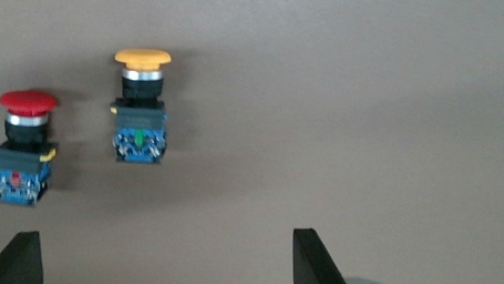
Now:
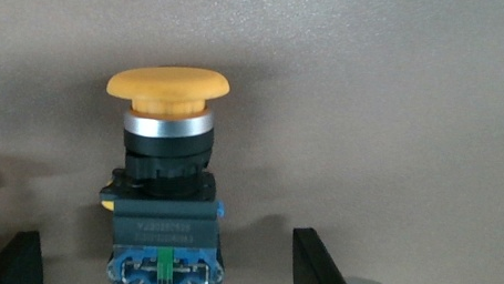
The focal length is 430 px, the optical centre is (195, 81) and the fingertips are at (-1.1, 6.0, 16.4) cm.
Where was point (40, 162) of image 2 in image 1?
[80, 94]
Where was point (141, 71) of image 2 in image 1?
[130, 50]
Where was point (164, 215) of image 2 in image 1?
[139, 115]
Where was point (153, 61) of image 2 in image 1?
[136, 45]
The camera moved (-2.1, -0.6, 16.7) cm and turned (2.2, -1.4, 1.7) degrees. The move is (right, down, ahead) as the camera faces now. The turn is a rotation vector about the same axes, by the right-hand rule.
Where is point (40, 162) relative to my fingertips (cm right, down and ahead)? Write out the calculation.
Match in image 1: (80, 94)
Lens distortion: small
With the camera's turn undone = (80, 94) rotated by (-2.2, 1.4, -1.7) degrees = (92, 114)
Disparity in x = 92 - 40 = 52 px
Pixels from centre = 92 - 195 = -103 px
Depth = (focal length · move right - pixels from centre · move ahead) / disparity = (430 · (-2.1) - (-103) · 16.7) / 52 = (-903 - (-1720.1)) / 52 = 817.1 / 52 = 15.7 cm
Right of the camera = (x - centre x) · depth / focal length = (40 - 195) · 15.7 / 430 = -5.7 cm
Down from the camera = (y - centre y) · depth / focal length = (162 - 81) · 15.7 / 430 = 3.0 cm
Offset = (right, down, depth) - fingertips = (-5.7, 3.0, 15.7) - (-1.1, 6.0, 16.4) = (-4.6, -3.0, -0.7) cm
Between the fingers? no
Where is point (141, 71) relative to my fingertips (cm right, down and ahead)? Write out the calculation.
Match in image 1: (130, 50)
Lens distortion: small
With the camera's turn undone = (130, 50) rotated by (-2.2, 1.4, -1.7) degrees = (140, 68)
Disparity in y = 68 - 71 = -3 px, too small to triangulate
Depth by eye ≈ 14.9 cm
Right of the camera = (x - centre x) · depth / focal length = (141 - 195) · 14.9 / 430 = -1.9 cm
Down from the camera = (y - centre y) · depth / focal length = (71 - 81) · 14.9 / 430 = -0.3 cm
Offset = (right, down, depth) - fingertips = (-1.9, -0.3, 14.9) - (-1.1, 6.0, 16.4) = (-0.8, -6.3, -1.5) cm
Between the fingers? no
